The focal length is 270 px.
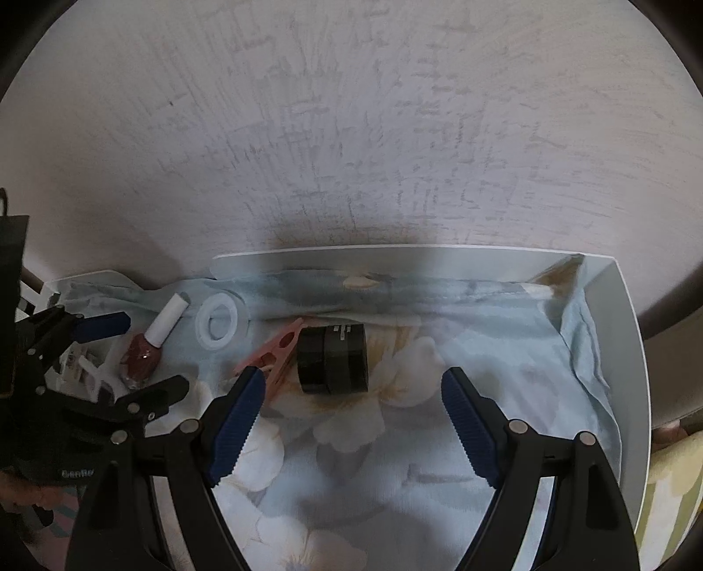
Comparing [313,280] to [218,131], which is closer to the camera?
[218,131]

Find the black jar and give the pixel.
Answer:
(333,360)

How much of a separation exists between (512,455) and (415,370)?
86 millimetres

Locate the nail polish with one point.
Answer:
(145, 356)

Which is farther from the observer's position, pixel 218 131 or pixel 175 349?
pixel 175 349

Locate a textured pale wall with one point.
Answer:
(352,132)

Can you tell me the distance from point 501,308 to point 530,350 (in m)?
0.032

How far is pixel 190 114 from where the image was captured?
8.3cm

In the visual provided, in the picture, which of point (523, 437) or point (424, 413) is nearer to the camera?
point (523, 437)

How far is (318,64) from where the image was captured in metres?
0.070

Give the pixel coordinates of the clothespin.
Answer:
[275, 352]

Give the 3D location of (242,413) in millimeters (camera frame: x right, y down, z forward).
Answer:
(-41, 45, 91)

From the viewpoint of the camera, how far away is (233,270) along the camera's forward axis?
182mm

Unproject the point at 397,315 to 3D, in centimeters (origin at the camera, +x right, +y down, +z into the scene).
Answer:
(2.8, 1.2, 15.9)

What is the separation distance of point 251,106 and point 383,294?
0.409ft

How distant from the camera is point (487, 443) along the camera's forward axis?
65mm

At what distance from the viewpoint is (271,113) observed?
0.289 feet

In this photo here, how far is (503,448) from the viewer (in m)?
0.061

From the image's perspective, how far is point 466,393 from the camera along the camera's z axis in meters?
0.086

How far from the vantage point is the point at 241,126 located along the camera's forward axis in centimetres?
9.2

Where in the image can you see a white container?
(628, 334)

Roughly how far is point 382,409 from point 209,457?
94 millimetres
